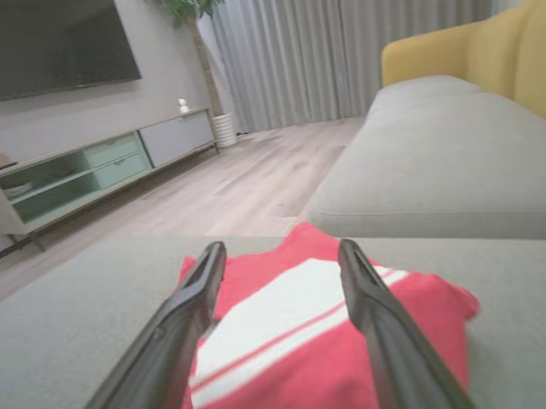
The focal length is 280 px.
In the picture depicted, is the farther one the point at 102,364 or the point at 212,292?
the point at 102,364

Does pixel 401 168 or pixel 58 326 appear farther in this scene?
pixel 401 168

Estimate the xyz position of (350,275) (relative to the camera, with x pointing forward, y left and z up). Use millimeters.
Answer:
(88, -25, -23)

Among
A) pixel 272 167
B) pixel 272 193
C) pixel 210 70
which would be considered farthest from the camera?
pixel 210 70

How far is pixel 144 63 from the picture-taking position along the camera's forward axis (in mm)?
2764

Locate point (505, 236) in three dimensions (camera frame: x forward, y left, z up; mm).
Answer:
(403, -348, -46)

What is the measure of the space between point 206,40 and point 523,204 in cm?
384.9

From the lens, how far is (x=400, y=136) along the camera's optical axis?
75.9cm

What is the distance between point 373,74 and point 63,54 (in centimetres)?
286.9

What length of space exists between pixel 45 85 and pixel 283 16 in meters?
2.539

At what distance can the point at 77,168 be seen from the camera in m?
1.976

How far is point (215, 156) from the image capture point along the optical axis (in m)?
3.071

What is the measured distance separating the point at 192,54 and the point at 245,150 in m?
1.334

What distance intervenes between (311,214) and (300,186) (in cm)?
109.8

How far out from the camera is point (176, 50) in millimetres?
3131

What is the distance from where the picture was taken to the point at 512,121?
2.265ft

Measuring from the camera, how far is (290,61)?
3504 millimetres

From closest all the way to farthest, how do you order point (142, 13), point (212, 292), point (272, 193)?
point (212, 292) → point (272, 193) → point (142, 13)

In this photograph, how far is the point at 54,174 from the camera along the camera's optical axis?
1.876 meters

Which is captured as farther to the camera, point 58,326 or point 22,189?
point 22,189

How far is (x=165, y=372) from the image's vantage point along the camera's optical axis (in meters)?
0.058

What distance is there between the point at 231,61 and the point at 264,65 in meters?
0.475

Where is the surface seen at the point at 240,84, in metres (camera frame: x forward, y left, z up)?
(3.878, 0.433, 1.595)
